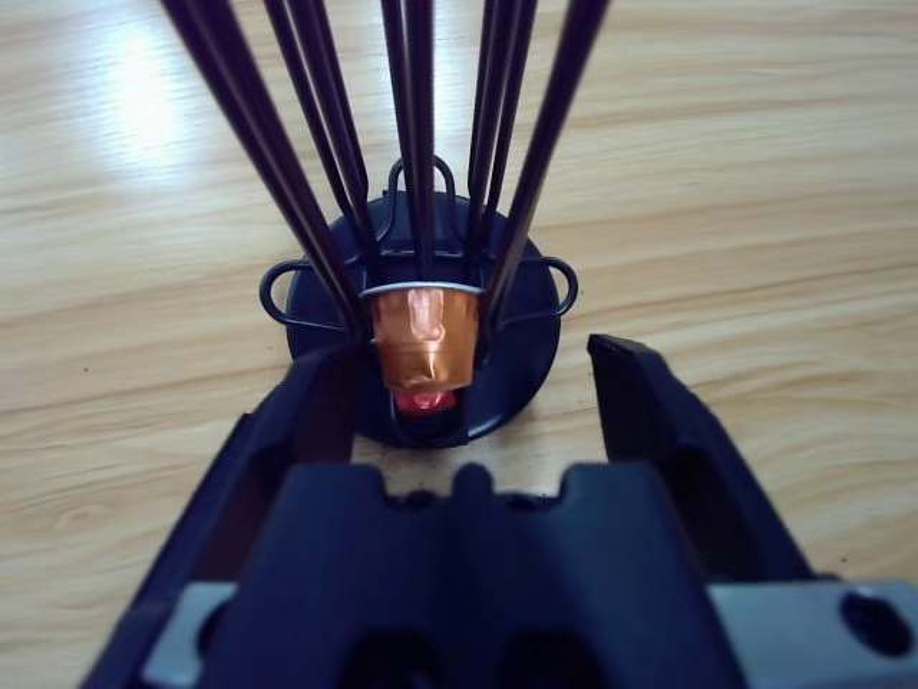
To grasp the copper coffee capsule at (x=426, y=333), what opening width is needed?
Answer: 1.0 in
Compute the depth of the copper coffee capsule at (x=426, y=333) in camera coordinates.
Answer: 4.1 in
